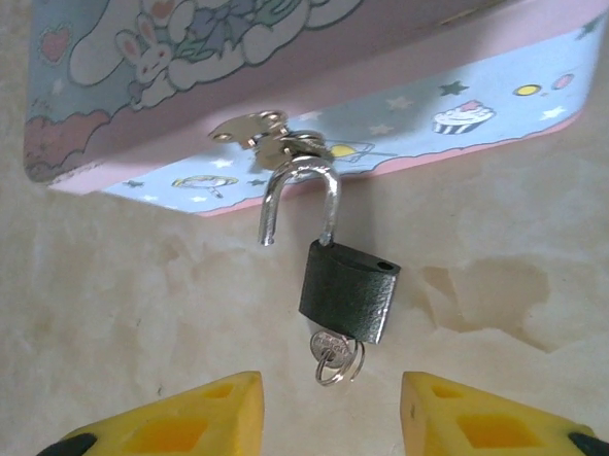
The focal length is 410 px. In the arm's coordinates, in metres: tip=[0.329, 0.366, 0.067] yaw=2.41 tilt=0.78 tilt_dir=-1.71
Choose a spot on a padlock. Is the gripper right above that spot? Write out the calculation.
Padlock: pixel (348, 291)
Spot straight below the gripper: (409, 364)
Gap right in the picture ~ -0.014 m
Gap up in the picture ~ 0.024 m
Picture right, in the arm's axes = (cos(yaw), sin(yaw)) = (cos(2.41), sin(2.41)) = (-0.744, 0.668)
Picture up, in the arm's axes = (-sin(yaw), cos(yaw)) = (-0.668, -0.744)
Move = gap right * picture right + gap up * picture up = -0.014 * (-0.744, 0.668) + 0.024 * (-0.668, -0.744) = (-0.006, -0.027) m
New position = tip + move = (0.329, 0.366) + (-0.006, -0.027) = (0.323, 0.339) m
Distance to move = sqrt((-0.006)**2 + (-0.027)**2) = 0.028 m
Lined up (within 0.02 m)? 0.028 >= 0.02, so no
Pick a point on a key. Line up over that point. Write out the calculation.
Key: pixel (332, 350)
Spot straight below the gripper: (409, 364)
Gap right in the picture ~ -0.030 m
Gap up in the picture ~ 0.004 m
Picture right, in the arm's axes = (cos(yaw), sin(yaw)) = (cos(2.41), sin(2.41)) = (-0.744, 0.668)
Picture up, in the arm's axes = (-sin(yaw), cos(yaw)) = (-0.668, -0.744)
Move = gap right * picture right + gap up * picture up = -0.030 * (-0.744, 0.668) + 0.004 * (-0.668, -0.744) = (0.020, -0.023) m
New position = tip + move = (0.329, 0.366) + (0.020, -0.023) = (0.349, 0.343) m
Distance to move = sqrt(0.020**2 + (-0.023)**2) = 0.030 m
Lined up to begin with (within 0.02 m)? 0.030 >= 0.02, so no
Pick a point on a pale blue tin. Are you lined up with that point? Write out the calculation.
Pale blue tin: pixel (309, 49)
Spot straight below the gripper: (409, 364)
Gap right in the picture ~ 0.005 m (measured parallel to the ground, though from here the point appears left of the landing spot)
Gap up in the picture ~ 0.073 m
Picture right, in the arm's axes = (cos(yaw), sin(yaw)) = (cos(2.41), sin(2.41)) = (-0.744, 0.668)
Picture up, in the arm's axes = (-sin(yaw), cos(yaw)) = (-0.668, -0.744)
Move = gap right * picture right + gap up * picture up = 0.005 * (-0.744, 0.668) + 0.073 * (-0.668, -0.744) = (-0.052, -0.051) m
New position = tip + move = (0.329, 0.366) + (-0.052, -0.051) = (0.277, 0.315) m
Distance to move = sqrt((-0.052)**2 + (-0.051)**2) = 0.073 m
Lined up (within 0.02 m)? 0.073 >= 0.02, so no
